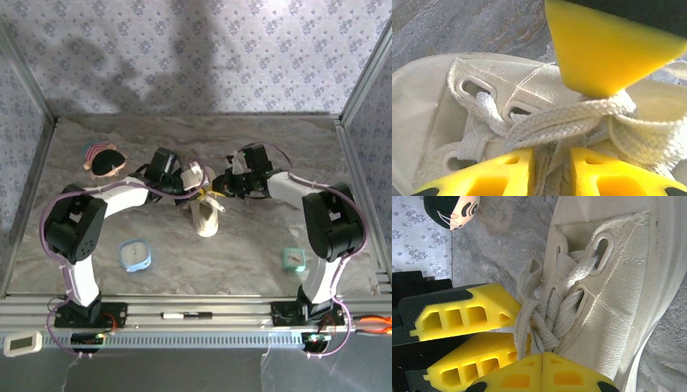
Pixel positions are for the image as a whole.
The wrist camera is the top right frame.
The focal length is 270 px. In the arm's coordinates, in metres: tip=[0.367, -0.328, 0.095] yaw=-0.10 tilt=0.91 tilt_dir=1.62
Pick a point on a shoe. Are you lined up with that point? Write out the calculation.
Shoe: pixel (409, 111)
Going straight down, the gripper lands at: (551, 163)
Gap right in the image ≈ -0.079 m
Gap up in the image ≈ 0.029 m
Image right, in the arm's axes = (cos(yaw), sin(yaw)) = (cos(-0.10), sin(-0.10)) = (0.995, -0.100)
Image up, in the arm's axes = (-sin(yaw), cos(yaw)) = (0.100, 0.995)
Move = gap right · image right + gap up · image up = -0.079 · (0.995, -0.100) + 0.029 · (0.100, 0.995) = (-0.076, 0.037) m
New position = tip + move = (0.367, -0.328) + (-0.076, 0.037) = (0.291, -0.291) m
Length of the move = √((-0.076)² + 0.037²) = 0.085 m
Lined up (within 0.02 m)? 0.085 ≥ 0.02, so no
